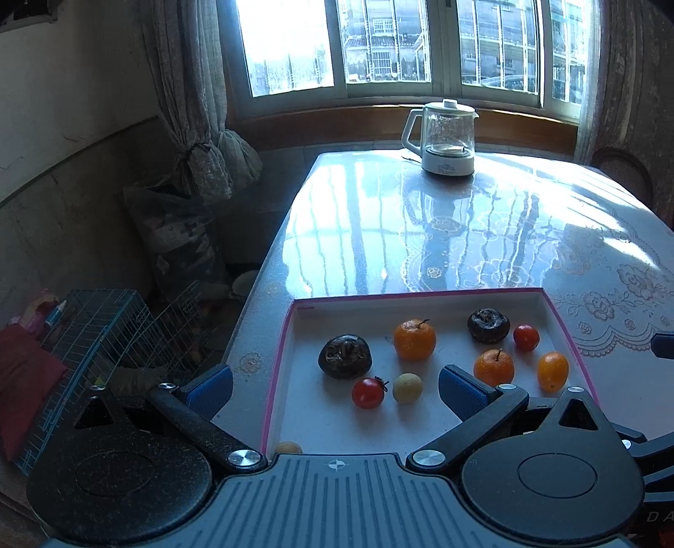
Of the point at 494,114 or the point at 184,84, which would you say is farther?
the point at 494,114

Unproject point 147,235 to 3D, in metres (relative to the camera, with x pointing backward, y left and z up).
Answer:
(-1.290, 0.902, 0.274)

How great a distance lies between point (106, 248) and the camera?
1.201m

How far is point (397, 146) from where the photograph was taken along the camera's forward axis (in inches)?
46.74

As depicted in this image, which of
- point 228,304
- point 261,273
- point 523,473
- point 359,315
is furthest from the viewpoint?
point 228,304

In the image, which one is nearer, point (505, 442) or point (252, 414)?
point (505, 442)

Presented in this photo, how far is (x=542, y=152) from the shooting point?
106.3cm

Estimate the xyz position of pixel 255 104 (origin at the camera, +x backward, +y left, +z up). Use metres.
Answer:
(-1.192, 0.361, 0.836)

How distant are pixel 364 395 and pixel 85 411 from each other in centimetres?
22.2

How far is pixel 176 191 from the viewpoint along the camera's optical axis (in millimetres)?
1190

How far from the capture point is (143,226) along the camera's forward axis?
1.265m

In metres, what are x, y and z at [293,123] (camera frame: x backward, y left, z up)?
(-1.177, 0.182, 0.709)

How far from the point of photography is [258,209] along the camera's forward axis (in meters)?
1.426

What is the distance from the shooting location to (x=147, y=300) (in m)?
1.505

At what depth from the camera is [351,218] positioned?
1.785 feet

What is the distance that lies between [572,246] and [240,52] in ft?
4.611

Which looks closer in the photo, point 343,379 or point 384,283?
point 343,379

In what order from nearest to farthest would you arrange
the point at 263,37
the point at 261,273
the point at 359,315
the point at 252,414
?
1. the point at 252,414
2. the point at 359,315
3. the point at 261,273
4. the point at 263,37

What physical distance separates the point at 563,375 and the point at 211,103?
4.476ft

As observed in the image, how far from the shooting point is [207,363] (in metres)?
1.282

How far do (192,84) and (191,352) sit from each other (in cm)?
110.8

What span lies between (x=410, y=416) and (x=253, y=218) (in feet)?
4.492

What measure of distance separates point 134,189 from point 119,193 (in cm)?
14.0
